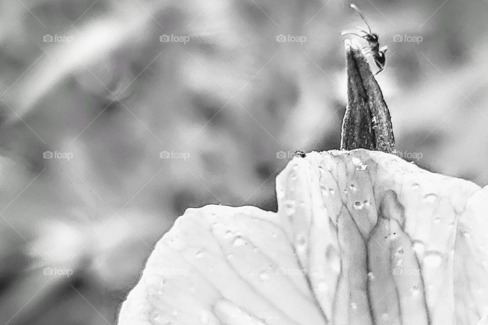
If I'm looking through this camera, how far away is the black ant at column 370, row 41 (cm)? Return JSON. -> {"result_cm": 10.7}
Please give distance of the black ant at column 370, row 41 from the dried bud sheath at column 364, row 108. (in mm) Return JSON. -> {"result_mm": 21}
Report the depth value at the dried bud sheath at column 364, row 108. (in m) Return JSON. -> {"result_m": 0.088}
